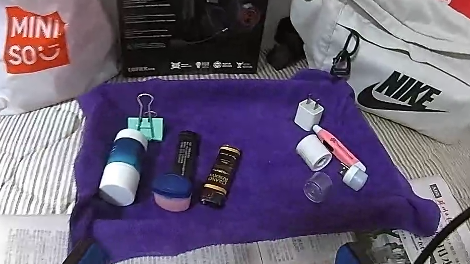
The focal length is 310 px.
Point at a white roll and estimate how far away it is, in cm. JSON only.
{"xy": [314, 152], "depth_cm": 32.4}
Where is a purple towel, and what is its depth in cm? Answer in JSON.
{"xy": [254, 223], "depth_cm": 25.6}
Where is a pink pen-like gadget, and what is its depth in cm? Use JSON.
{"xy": [338, 148], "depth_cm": 35.0}
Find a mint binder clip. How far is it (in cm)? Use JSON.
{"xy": [147, 124], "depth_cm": 34.8}
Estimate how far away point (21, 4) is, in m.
0.240
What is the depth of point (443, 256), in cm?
26.7
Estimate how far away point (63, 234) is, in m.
0.265
